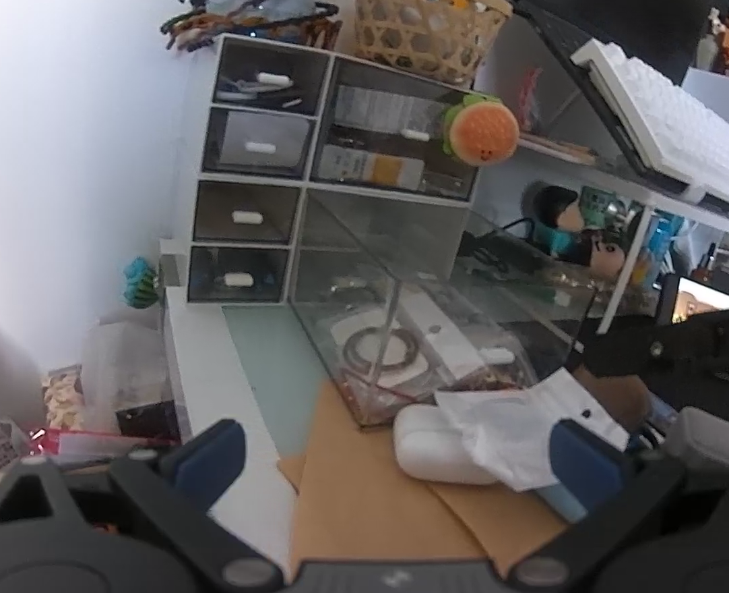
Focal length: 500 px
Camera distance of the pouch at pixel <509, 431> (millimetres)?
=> It's roughly 225 millimetres from the lens.
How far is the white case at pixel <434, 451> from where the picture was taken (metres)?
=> Approximately 0.223 metres.
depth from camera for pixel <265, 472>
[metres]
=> Maybe 0.214 metres.
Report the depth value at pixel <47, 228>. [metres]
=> Around 0.397 metres.
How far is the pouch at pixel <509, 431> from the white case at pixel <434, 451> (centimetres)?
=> Approximately 3.7 centimetres.
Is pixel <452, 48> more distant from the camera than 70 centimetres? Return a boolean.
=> false
